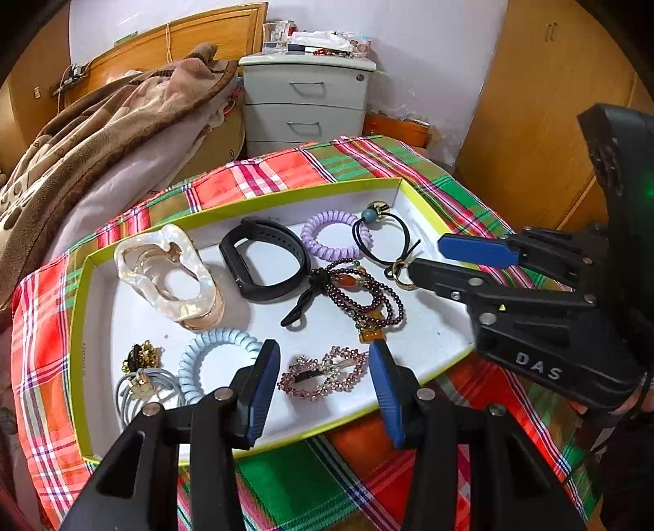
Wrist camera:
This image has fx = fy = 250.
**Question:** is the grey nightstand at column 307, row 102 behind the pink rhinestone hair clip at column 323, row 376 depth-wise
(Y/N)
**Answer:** Y

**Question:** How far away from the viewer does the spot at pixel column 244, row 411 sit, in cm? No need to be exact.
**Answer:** Roughly 7 cm.

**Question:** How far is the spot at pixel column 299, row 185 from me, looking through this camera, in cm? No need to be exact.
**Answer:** Looks like 23 cm.

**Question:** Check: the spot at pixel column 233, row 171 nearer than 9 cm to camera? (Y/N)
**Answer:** N

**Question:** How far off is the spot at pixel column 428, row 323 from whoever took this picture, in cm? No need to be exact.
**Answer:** Around 16 cm.

